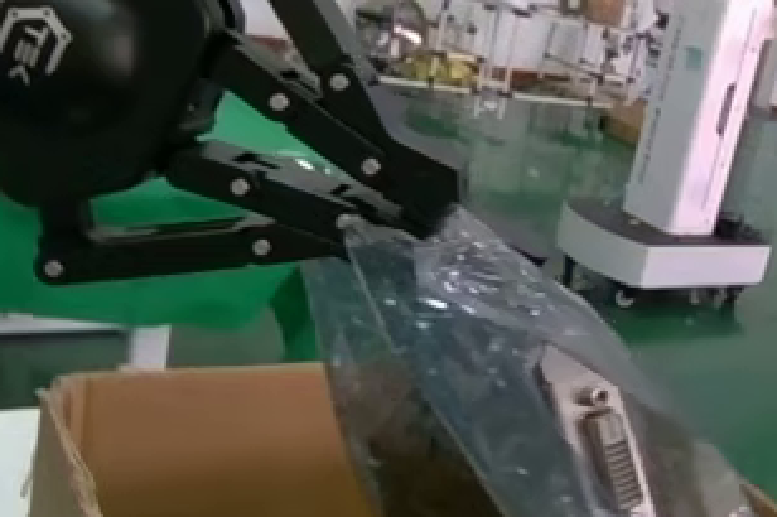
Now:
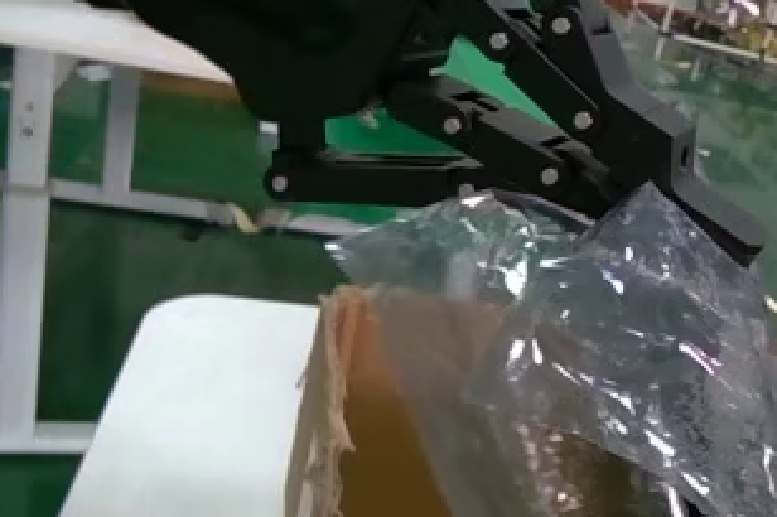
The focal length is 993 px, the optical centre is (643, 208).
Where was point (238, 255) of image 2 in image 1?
out of view
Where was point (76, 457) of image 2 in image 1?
out of view
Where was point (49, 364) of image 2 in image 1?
out of view
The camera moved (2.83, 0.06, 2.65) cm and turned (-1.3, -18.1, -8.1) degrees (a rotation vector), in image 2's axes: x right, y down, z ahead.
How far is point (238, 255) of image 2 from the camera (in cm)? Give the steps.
Same point in image 1: out of view, so can't triangulate
Depth by eye ≈ 231.3 cm
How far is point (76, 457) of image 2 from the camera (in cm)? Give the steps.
Same point in image 1: out of view, so can't triangulate
Depth by eye ≈ 156.4 cm
